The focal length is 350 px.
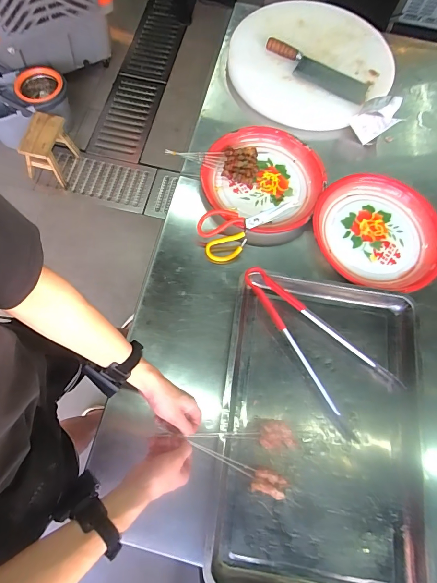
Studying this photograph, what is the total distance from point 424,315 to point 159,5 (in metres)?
2.442

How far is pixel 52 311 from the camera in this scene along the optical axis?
1.404 ft

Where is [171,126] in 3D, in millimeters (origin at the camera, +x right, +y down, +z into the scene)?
(-254, -890, 1834)

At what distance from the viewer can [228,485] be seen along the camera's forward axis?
665 millimetres

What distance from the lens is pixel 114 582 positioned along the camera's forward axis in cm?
124.4

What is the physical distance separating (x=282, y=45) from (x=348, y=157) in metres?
0.359

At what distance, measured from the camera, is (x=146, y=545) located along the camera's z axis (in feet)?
2.025

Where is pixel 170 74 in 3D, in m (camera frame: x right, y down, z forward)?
(-0.289, -1.275, 1.996)

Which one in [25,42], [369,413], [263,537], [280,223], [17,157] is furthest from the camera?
[17,157]

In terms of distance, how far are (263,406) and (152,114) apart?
1.790 m

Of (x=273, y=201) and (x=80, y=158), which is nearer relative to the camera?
(x=273, y=201)

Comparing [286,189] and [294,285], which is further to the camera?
[286,189]

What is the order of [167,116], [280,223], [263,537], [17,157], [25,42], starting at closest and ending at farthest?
[263,537] → [280,223] → [25,42] → [17,157] → [167,116]

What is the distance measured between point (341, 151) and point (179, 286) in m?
0.612

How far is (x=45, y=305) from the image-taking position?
420mm

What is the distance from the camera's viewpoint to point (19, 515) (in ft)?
1.387

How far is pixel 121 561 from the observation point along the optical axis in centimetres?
126.4

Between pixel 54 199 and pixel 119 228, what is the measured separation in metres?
0.375

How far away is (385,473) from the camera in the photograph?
71.2cm

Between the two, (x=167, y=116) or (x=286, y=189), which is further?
(x=167, y=116)

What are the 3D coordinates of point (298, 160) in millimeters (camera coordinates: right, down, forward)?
(201, -336, 900)

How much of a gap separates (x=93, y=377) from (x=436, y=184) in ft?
3.180

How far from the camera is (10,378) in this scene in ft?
1.206
